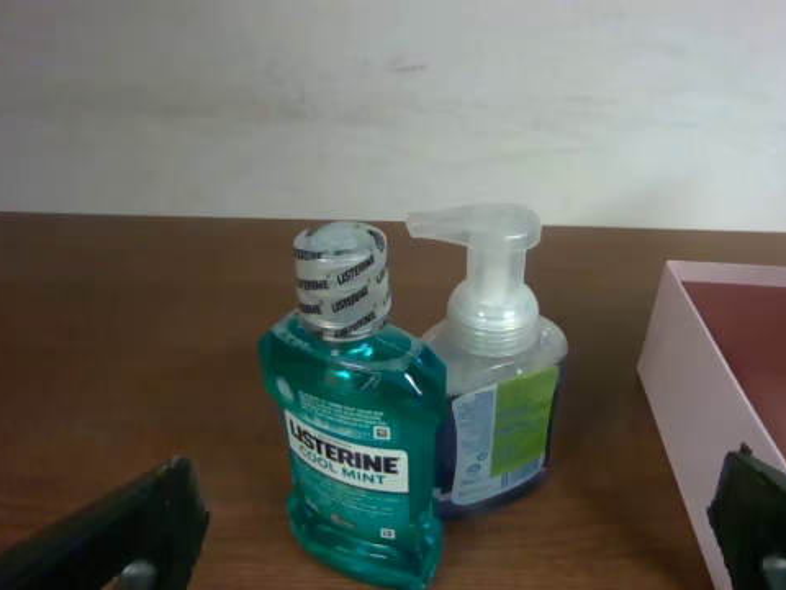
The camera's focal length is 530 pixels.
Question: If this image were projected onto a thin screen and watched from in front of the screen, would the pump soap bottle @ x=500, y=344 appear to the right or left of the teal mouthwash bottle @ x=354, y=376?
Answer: Right

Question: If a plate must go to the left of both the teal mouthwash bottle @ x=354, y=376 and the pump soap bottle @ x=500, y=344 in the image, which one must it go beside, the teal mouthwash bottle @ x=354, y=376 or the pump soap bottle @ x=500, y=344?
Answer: The teal mouthwash bottle

